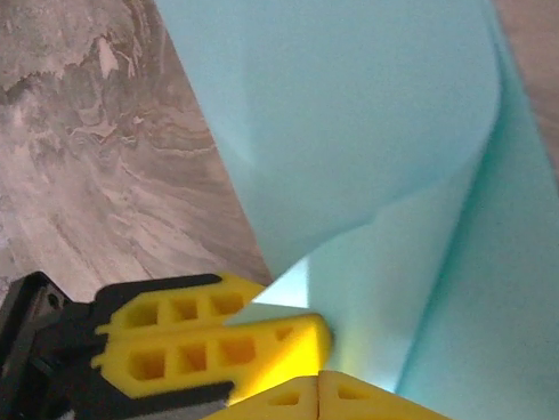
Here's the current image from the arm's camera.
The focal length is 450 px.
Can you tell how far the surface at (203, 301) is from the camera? 0.139 metres
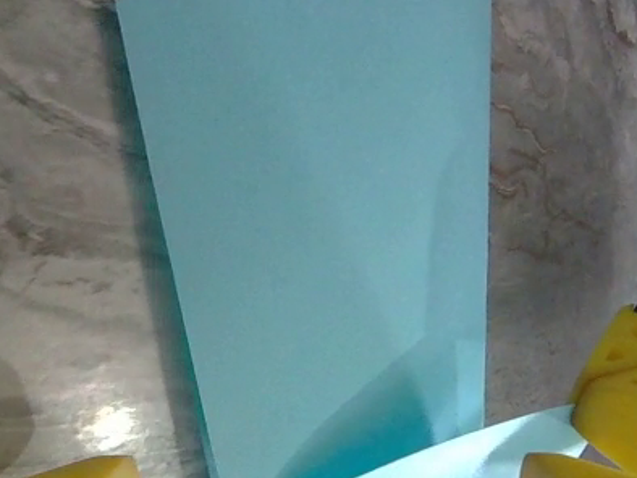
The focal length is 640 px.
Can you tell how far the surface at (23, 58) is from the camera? 0.085 metres
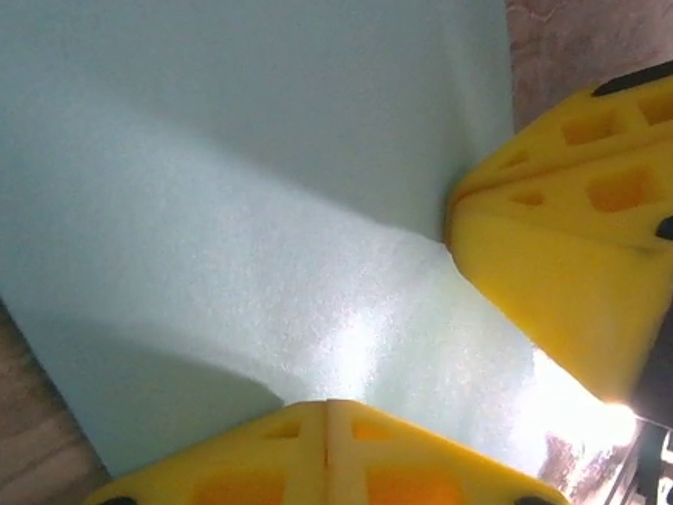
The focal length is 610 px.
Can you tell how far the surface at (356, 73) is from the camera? 0.086 metres
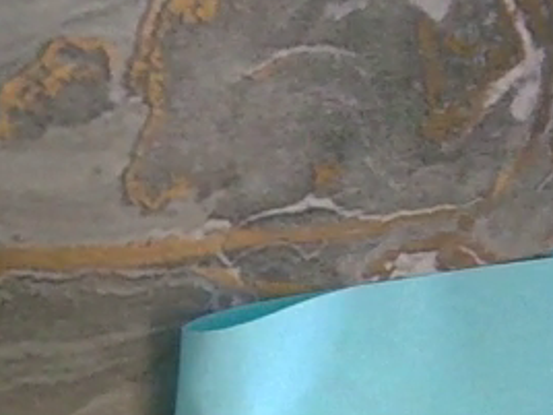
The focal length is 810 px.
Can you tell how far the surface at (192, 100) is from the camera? 0.070 metres
